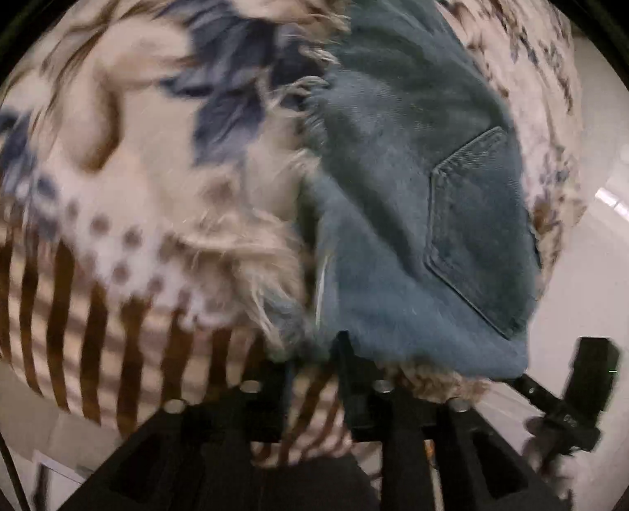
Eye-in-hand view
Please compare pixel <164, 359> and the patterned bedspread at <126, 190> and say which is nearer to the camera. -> patterned bedspread at <126, 190>
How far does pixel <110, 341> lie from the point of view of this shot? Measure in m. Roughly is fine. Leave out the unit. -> 0.10
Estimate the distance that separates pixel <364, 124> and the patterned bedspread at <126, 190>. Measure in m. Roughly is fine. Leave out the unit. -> 0.12
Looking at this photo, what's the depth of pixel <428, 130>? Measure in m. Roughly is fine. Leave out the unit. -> 0.12
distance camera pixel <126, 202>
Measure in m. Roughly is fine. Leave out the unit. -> 0.10
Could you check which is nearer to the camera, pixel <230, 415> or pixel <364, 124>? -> pixel <230, 415>
